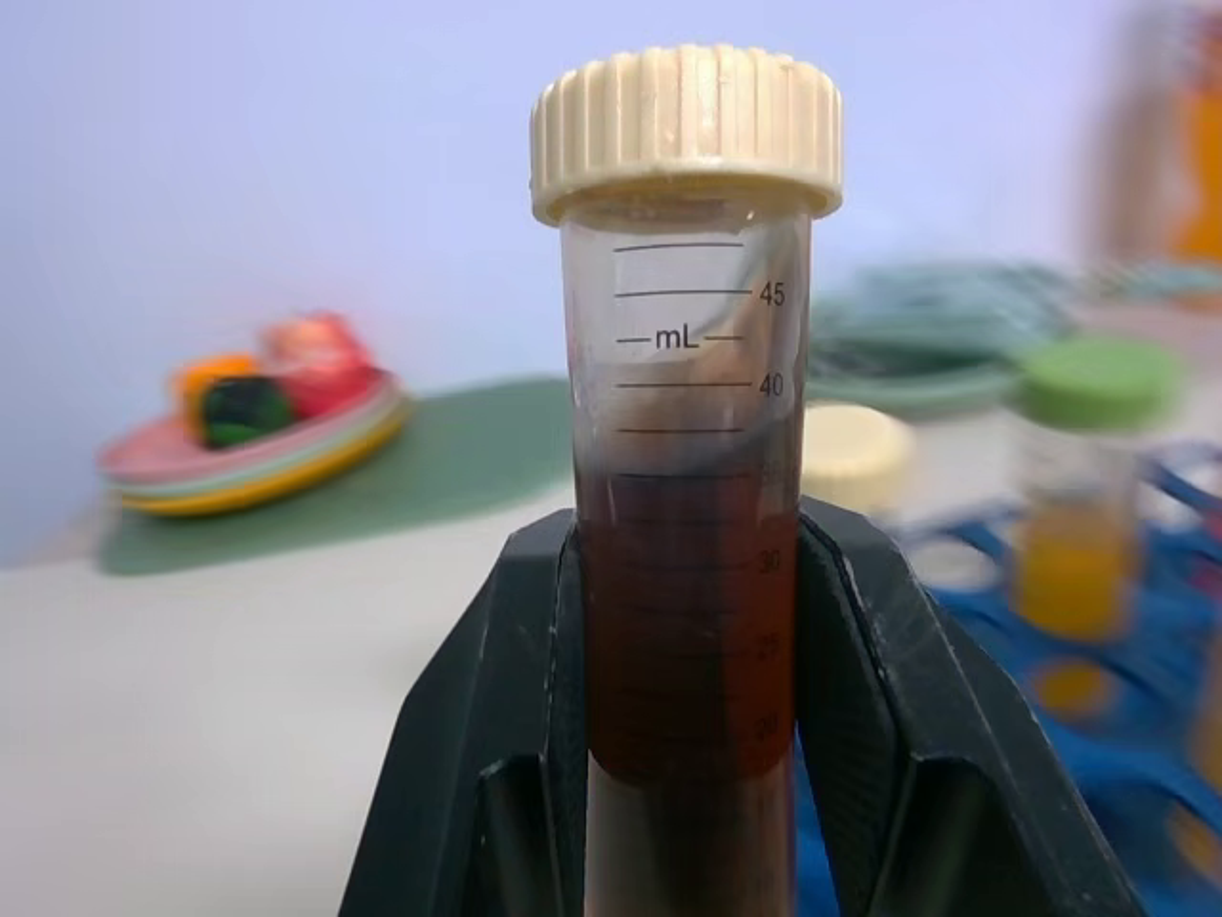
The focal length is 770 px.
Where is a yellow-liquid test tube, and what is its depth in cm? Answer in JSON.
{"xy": [1093, 390], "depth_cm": 17.2}
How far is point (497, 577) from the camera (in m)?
0.08
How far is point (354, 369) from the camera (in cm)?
57.1
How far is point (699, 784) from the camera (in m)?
0.08
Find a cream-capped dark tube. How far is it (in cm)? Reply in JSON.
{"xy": [684, 163], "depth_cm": 6.6}
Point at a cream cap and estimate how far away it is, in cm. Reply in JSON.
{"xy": [690, 109], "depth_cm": 6.5}
